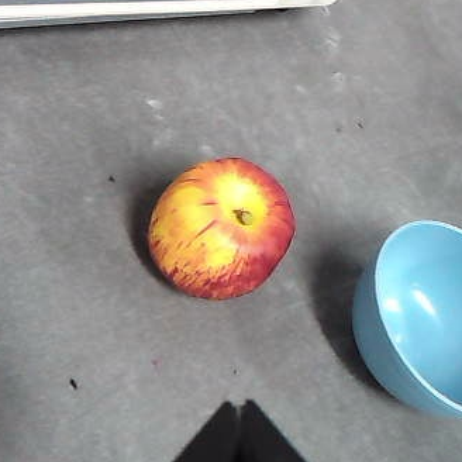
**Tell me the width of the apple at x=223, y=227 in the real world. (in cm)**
7.1 cm

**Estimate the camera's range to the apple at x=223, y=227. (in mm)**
316 mm

